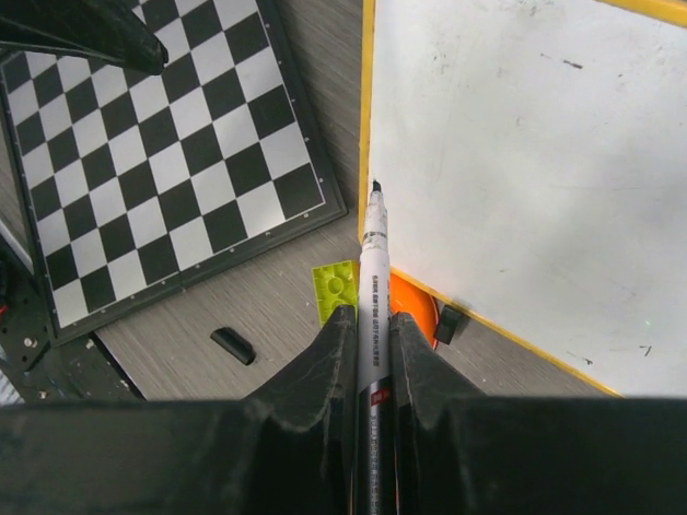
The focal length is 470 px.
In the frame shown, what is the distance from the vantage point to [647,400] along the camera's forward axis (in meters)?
0.033

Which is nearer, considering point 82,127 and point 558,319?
point 558,319

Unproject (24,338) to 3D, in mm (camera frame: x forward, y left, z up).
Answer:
(487, 310, -80)

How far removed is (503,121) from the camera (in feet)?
0.661

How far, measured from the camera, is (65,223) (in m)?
0.465

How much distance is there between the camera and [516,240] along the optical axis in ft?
0.790

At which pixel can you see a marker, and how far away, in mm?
(373, 259), 150 mm

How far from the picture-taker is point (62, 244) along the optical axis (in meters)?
0.464

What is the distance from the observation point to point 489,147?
0.704 feet

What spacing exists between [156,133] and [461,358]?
0.321 meters

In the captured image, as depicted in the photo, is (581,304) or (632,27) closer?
(632,27)

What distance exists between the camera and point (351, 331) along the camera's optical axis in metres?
0.124

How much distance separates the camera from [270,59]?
0.392 metres

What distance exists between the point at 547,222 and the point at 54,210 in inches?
17.68

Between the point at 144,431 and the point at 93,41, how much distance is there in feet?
0.582

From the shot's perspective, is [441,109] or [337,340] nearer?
[337,340]

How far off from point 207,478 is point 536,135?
7.79 inches

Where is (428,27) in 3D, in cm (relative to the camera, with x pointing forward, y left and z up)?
(19.6, -3.6, 9.6)
